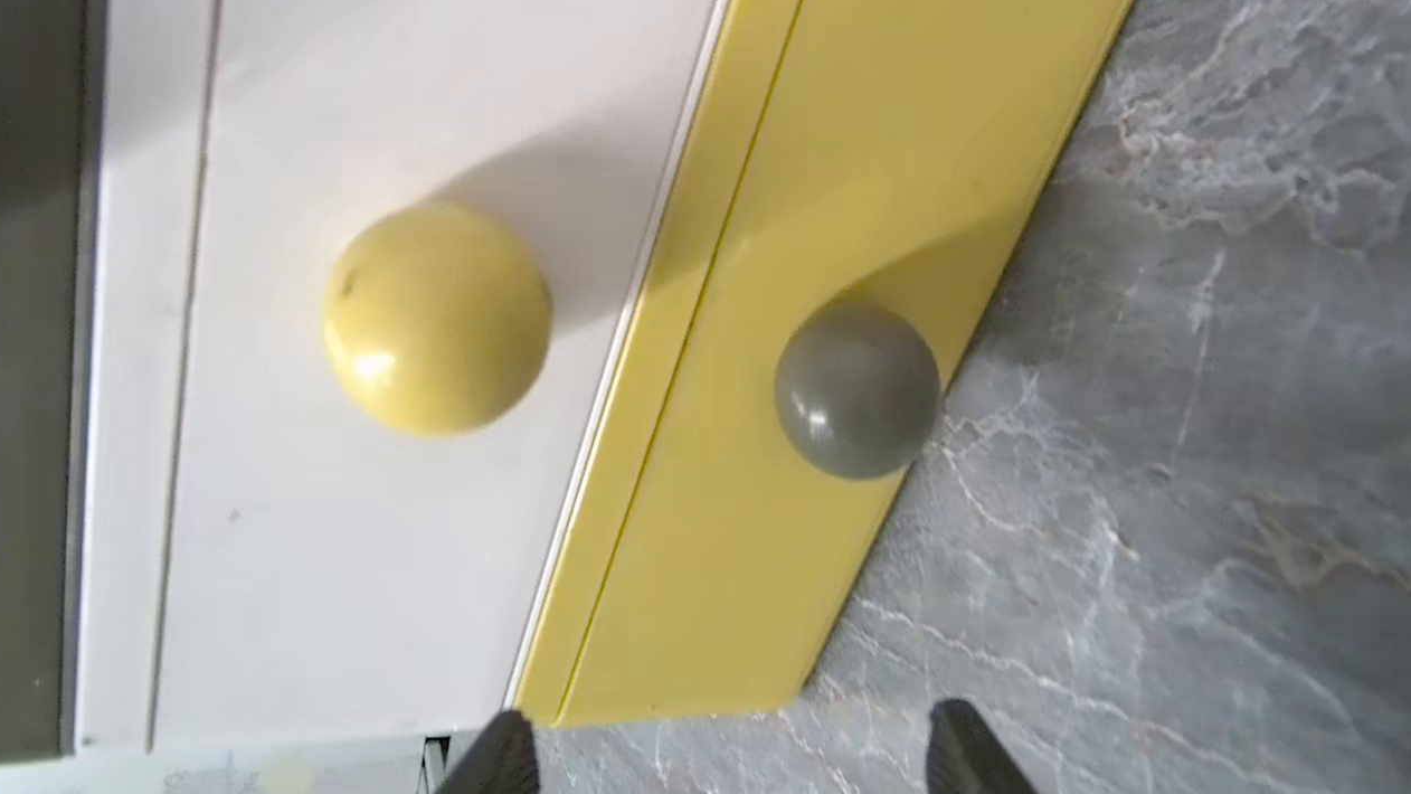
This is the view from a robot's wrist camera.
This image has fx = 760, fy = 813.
Measured across, the grey knob located at 855,393 comes to 0.027 metres.
distance from the grey knob located at 855,393 to the mustard bottom tier located at 902,139 is roughly 0.040 metres
